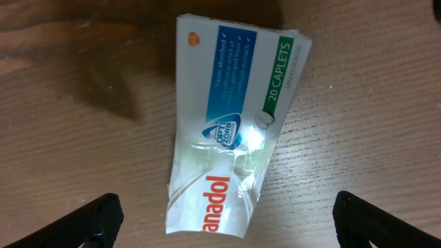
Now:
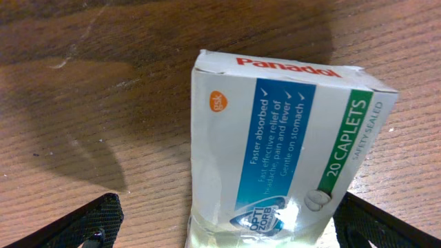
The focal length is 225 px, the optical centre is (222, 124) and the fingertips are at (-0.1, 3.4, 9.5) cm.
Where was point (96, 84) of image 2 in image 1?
[111, 41]
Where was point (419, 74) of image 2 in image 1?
[346, 43]
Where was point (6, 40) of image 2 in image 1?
[46, 5]
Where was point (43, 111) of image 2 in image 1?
[69, 61]
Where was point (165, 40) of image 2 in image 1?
[163, 9]
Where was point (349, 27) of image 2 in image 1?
[294, 5]
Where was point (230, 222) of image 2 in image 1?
[202, 133]
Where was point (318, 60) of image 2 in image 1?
[272, 27]
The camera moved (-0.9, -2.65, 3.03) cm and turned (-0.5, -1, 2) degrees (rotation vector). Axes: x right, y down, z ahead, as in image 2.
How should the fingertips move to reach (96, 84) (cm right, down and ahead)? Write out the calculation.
Match in image 1: (111, 41)
Lens distortion: small
Corrected for the turn = (111, 41) rotated by (0.5, 1, -2) degrees = (113, 43)
Shift in y = 43 - 84 = -41 px
Pixels from centre = 43 - 124 = -81 px
Depth = (focal length × move down - pixels from centre × move ahead) / shift = (225 × (-2.65) - (-81) × 3.03) / (-41) = (-596.25 - (-245.43)) / (-41) = -350.82 / (-41) = 8.6 cm
Right of the camera = (x - centre x) × depth / focal length = (96 - 222) × 8.6 / 225 = -4.8 cm
Down from the camera = (y - centre y) × depth / focal length = (84 - 124) × 8.6 / 225 = -1.5 cm
From the fingertips = (right, down, depth) - fingertips = (-4.8, -1.5, 8.6) - (-0.1, 3.4, 9.5) = (-4.7, -4.9, -0.9) cm
If I closed now, would that point be between the fingertips? no
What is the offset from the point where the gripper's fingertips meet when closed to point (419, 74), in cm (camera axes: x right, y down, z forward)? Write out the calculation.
Match in image 1: (346, 43)
Lens distortion: small
Corrected for the turn = (346, 43) rotated by (0.5, 1, -2) degrees = (349, 36)
Shift in x = 349 - 419 = -70 px
Pixels from centre = 349 - 222 = 127 px
Depth = (focal length × move right - pixels from centre × move ahead) / shift = (225 × (-0.9) - 127 × 3.03) / (-70) = (-202.5 - 384.81) / (-70) = -587.31 / (-70) = 8.4 cm
Right of the camera ≈ 7.5 cm
Down from the camera ≈ -1.9 cm
From the fingertips = (right, down, depth) - fingertips = (7.5, -1.9, 8.4) - (-0.1, 3.4, 9.5) = (7.6, -5.3, -1.1) cm
If I closed now, would that point be between the fingertips? no
